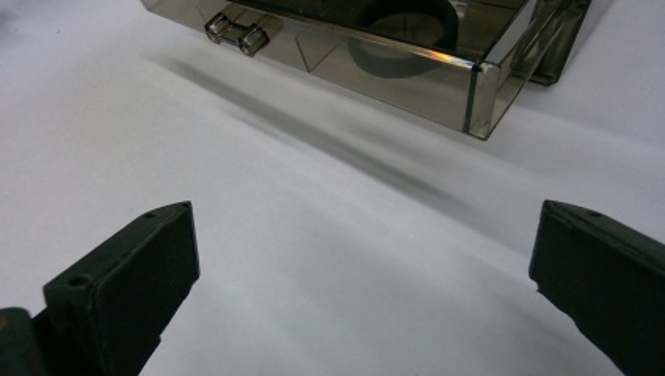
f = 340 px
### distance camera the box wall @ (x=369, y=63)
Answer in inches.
~4.6 in

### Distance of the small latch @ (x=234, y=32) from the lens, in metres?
~0.151 m

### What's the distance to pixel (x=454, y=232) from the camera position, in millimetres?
~129 mm

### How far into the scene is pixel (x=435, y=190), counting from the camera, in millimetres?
~140 mm

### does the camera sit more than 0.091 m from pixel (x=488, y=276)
Yes

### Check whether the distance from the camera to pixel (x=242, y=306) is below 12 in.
Yes

